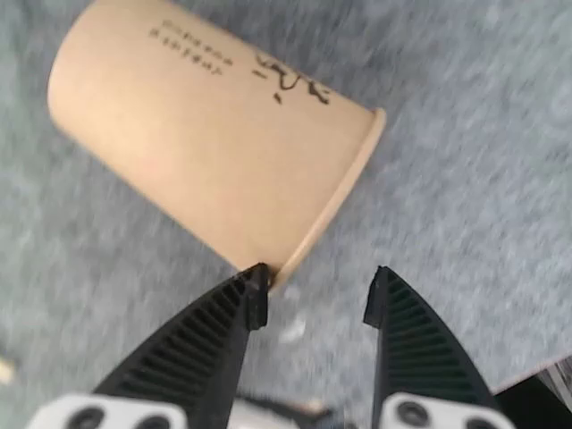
Between pixel [73, 187] and pixel [83, 35], the more distant from the lens is pixel [73, 187].
Taking pixel [177, 164] as the reference, pixel [490, 93] is farther away by 3 centimetres.
Between pixel [435, 88] and pixel [519, 366], the one lying at greater depth is pixel [519, 366].
The z-distance from the camera to pixel [29, 88] is 17 centimetres.
Pixel [435, 88] lies at a distance from pixel [83, 35] of about 14 centimetres.
